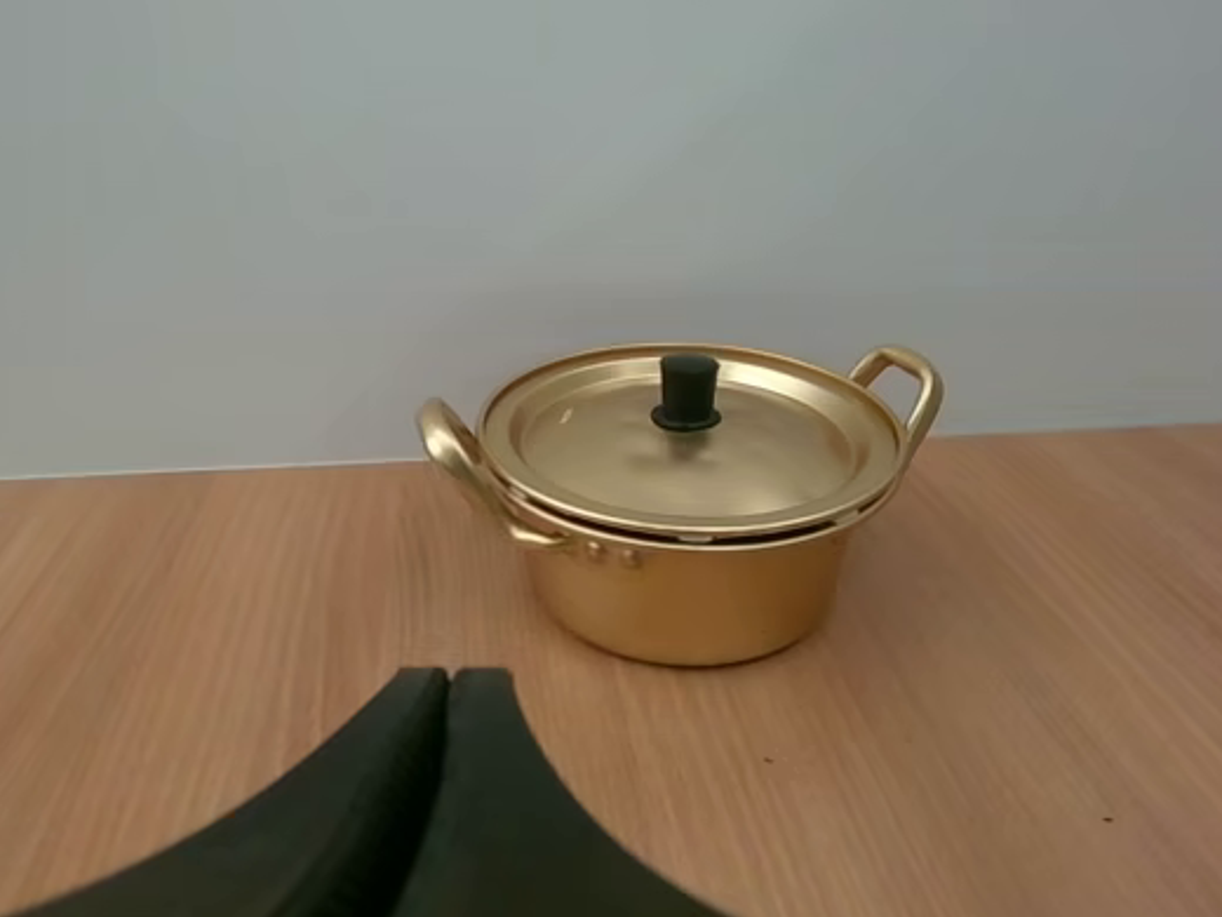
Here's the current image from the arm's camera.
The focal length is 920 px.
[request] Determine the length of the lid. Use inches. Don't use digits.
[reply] Six inches.
